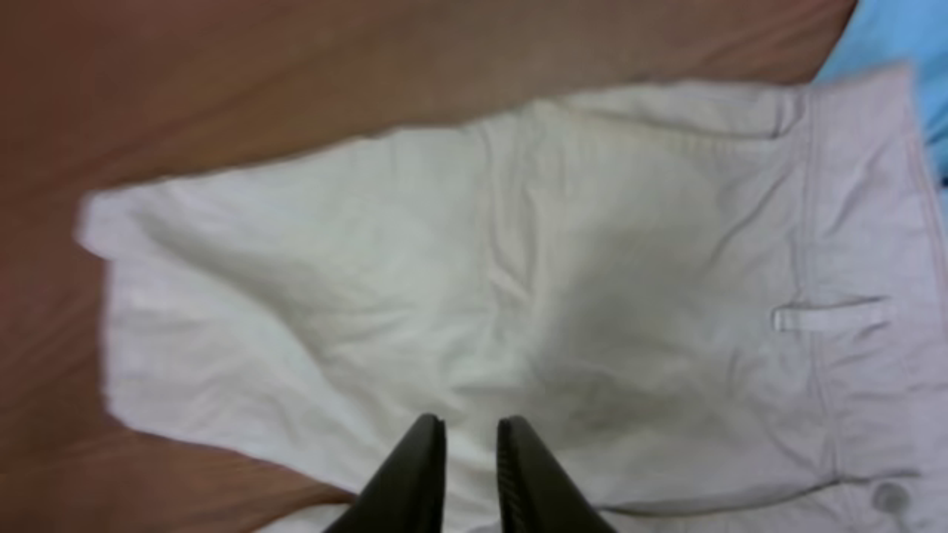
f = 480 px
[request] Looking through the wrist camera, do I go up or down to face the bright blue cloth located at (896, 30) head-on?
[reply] up
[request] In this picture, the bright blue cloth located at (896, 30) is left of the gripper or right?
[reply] right
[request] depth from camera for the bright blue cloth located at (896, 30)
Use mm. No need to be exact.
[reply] 259
